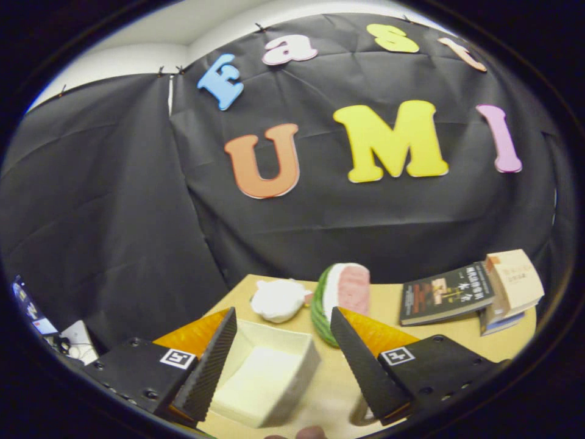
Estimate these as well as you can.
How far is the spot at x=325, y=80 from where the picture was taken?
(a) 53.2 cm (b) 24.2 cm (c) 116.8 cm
(a)
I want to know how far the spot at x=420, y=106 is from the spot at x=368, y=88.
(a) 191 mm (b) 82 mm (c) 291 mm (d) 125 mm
(a)
